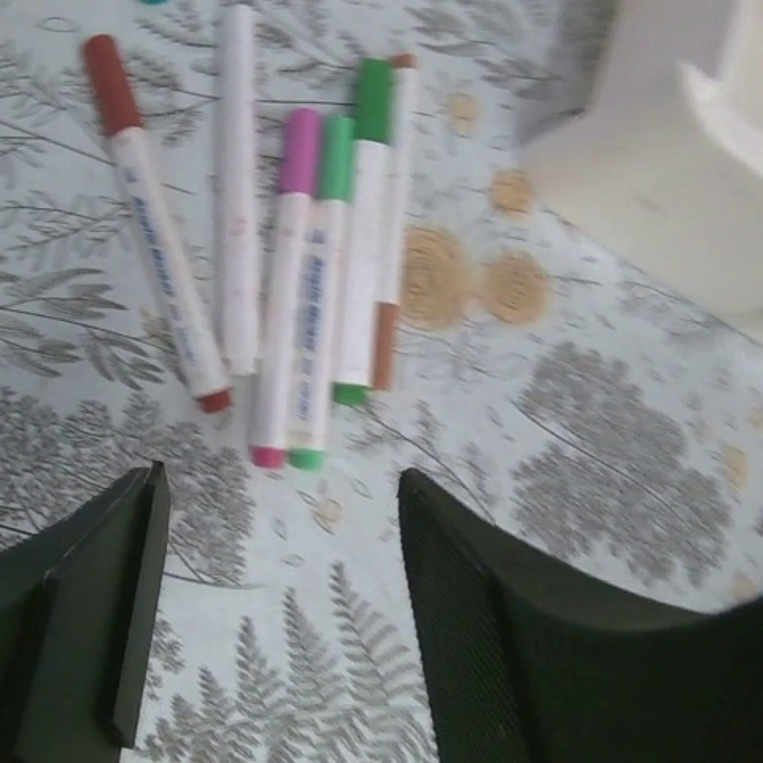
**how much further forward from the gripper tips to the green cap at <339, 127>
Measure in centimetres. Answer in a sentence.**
Along the tool axis, the green cap at <339, 127> sits beyond the tool tip by 13.9 centimetres.

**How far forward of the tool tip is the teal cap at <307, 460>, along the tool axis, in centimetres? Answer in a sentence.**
To be level with the teal cap at <307, 460>, the gripper must still advance 4.9 centimetres.

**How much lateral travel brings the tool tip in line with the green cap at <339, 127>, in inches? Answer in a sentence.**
The side-to-side move that centers the gripper on the green cap at <339, 127> is 0.8 inches right.

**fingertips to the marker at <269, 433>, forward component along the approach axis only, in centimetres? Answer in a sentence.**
Along where the gripper points, the separation between its tips and the marker at <269, 433> is 5.1 centimetres.

